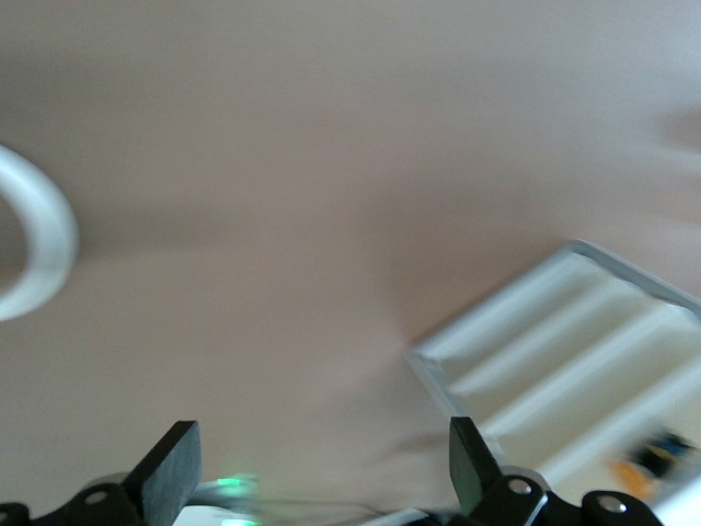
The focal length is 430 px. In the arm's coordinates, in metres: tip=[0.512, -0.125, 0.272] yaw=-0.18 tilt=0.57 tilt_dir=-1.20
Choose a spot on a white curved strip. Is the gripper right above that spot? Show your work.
White curved strip: pixel (42, 208)
Where the gripper would land: (243, 182)
Error right in the image ≈ -0.161 m
Error up in the image ≈ 0.003 m
Image right, in the arm's axes = (cos(yaw), sin(yaw)) = (cos(-0.18), sin(-0.18)) = (0.984, -0.179)
Image up, in the arm's axes = (-sin(yaw), cos(yaw)) = (0.179, 0.984)
Move = error right × image right + error up × image up = -0.161 × (0.984, -0.179) + 0.003 × (0.179, 0.984) = (-0.158, 0.032) m
New position = tip + move = (0.512, -0.125) + (-0.158, 0.032) = (0.354, -0.093) m
Distance to move = √((-0.158)² + 0.032²) = 0.161 m
Lined up (within 0.02 m)? 0.161 ≥ 0.02, so no
